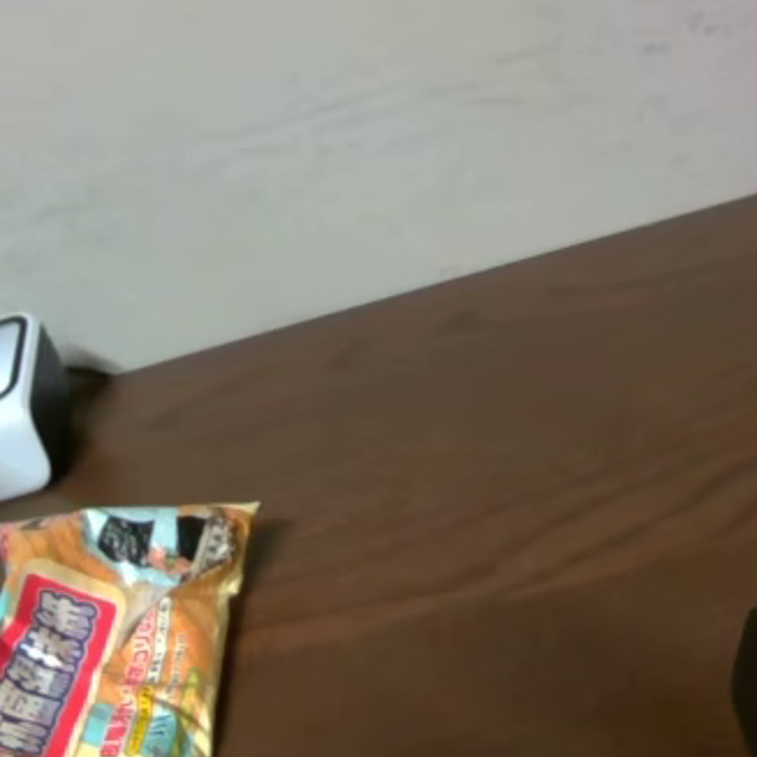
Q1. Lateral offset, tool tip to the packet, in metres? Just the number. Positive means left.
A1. 0.099

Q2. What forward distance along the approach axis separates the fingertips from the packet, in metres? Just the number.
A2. 0.172

